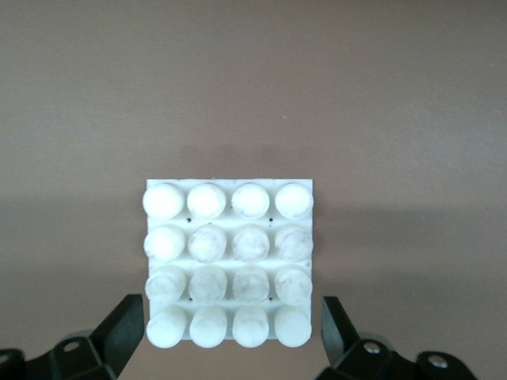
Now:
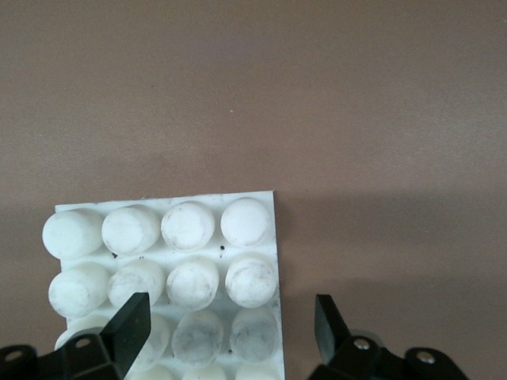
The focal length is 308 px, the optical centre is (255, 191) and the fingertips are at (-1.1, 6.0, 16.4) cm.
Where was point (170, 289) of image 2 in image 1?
[236, 246]
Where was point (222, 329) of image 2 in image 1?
[268, 279]
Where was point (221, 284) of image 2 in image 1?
[272, 245]
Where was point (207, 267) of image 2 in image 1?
[262, 232]
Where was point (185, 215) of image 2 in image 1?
[252, 192]
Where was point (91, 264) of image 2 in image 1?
[173, 226]
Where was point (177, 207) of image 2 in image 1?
[245, 186]
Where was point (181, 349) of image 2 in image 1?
[240, 290]
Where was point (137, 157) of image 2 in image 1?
[210, 147]
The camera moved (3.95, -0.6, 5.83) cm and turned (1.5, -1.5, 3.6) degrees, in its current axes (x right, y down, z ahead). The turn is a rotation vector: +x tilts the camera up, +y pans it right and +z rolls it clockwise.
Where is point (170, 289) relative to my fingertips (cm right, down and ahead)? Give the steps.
Same point in image 1: (236, 246)
Lens distortion: small
With the camera's turn undone = (236, 246) rotated by (-1.5, 1.5, -3.6) degrees = (248, 255)
Parallax in x = 248 - 170 = 78 px
Pixels from centre = 248 - 255 = -7 px
Depth = (focal length × move right - pixels from centre × move ahead) / parallax = (308 × 3.95 - (-7) × 5.83) / 78 = (1216.6 - (-40.81)) / 78 = 1257.41 / 78 = 16.1 cm
Right of the camera = (x - centre x) × depth / focal length = (170 - 255) × 16.1 / 308 = -4.4 cm
Down from the camera = (y - centre y) × depth / focal length = (289 - 191) × 16.1 / 308 = 5.1 cm
From the fingertips = (right, down, depth) - fingertips = (-4.4, 5.1, 16.1) - (-1.1, 6.0, 16.4) = (-3.3, -0.9, -0.3) cm
Between the fingers? maybe
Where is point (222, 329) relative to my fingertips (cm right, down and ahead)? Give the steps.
Same point in image 1: (268, 279)
Lens distortion: small
With the camera's turn undone = (268, 279) rotated by (-1.5, 1.5, -3.6) degrees = (282, 287)
Parallax in x = 282 - 222 = 60 px
Pixels from centre = 282 - 255 = 27 px
Depth = (focal length × move right - pixels from centre × move ahead) / parallax = (308 × 3.95 - 27 × 5.83) / 60 = (1216.6 - 157.41) / 60 = 1059.19 / 60 = 17.7 cm
Right of the camera = (x - centre x) × depth / focal length = (222 - 255) × 17.7 / 308 = -1.9 cm
Down from the camera = (y - centre y) × depth / focal length = (329 - 191) × 17.7 / 308 = 7.9 cm
From the fingertips = (right, down, depth) - fingertips = (-1.9, 7.9, 17.7) - (-1.1, 6.0, 16.4) = (-0.8, 1.9, 1.3) cm
Between the fingers? no
